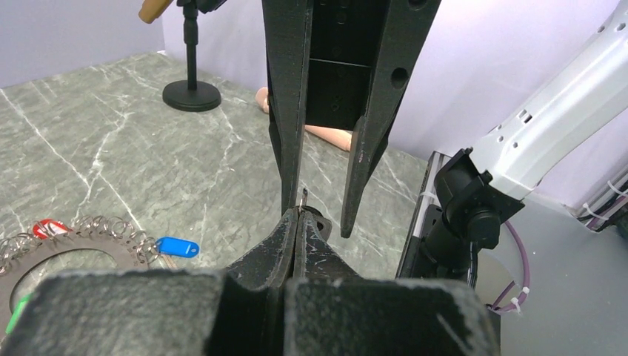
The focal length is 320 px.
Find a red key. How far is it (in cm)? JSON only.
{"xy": [46, 227], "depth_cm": 34.9}
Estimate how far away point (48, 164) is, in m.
0.43
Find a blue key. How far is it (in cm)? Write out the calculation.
Location: (178, 247)
Opposite edges: (155, 243), (198, 252)
Size in pixels = sqrt((198 - 155)^2 + (252 - 243)^2) = 44 px
True size: about 4.8 cm
Depth = focal length * true size / size in pixels = 320 * 4.8 / 44 = 34.9 cm
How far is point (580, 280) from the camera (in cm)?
45.8
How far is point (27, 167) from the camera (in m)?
0.41
